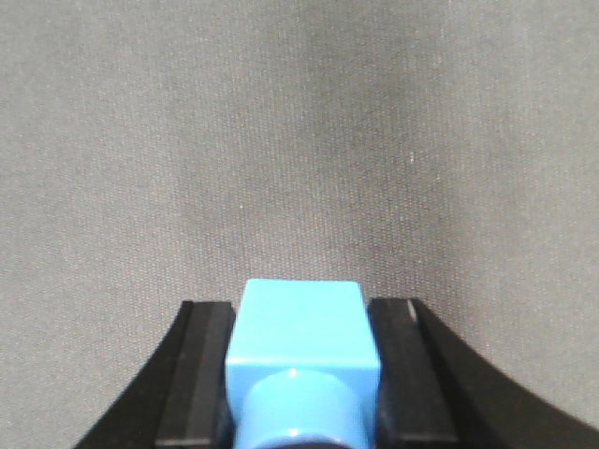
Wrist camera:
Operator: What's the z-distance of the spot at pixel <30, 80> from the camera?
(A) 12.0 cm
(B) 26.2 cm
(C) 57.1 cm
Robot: B
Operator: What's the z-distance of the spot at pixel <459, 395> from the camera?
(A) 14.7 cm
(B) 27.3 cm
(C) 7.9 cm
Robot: C
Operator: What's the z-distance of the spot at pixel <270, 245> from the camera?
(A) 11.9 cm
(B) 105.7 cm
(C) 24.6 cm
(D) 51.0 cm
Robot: C
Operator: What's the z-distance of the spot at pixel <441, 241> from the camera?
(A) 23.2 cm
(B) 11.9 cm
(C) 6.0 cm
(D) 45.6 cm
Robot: A
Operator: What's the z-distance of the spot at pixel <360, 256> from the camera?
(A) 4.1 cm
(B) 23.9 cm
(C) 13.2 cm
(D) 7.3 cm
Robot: B
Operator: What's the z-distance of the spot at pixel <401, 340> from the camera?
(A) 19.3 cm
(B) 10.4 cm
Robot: B
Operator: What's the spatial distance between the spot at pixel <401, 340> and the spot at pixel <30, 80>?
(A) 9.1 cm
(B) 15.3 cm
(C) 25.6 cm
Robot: C
